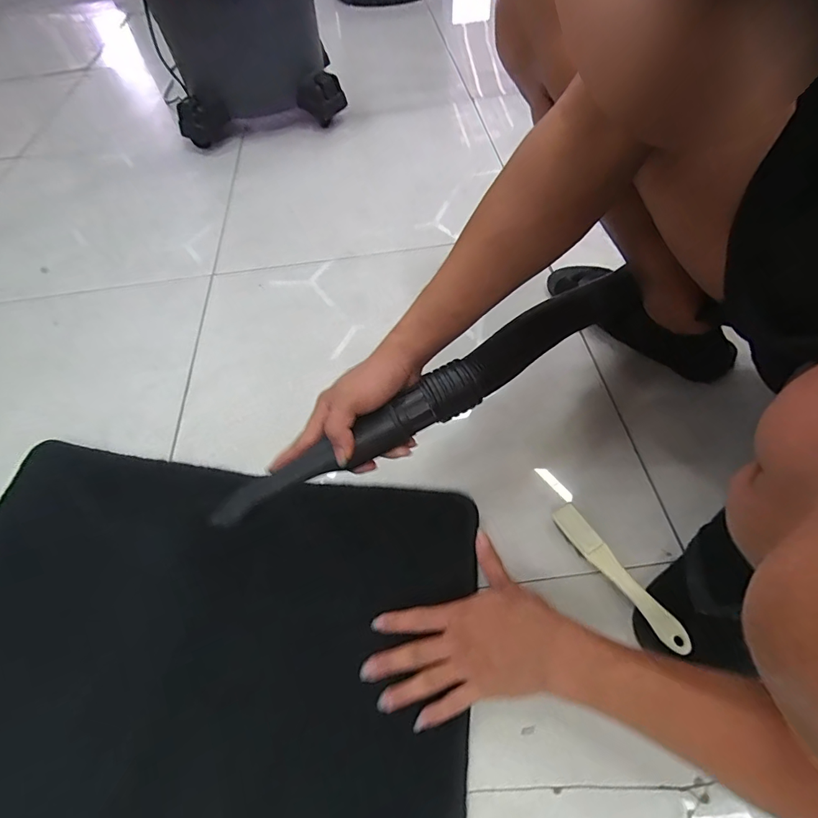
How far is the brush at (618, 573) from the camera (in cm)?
44.9
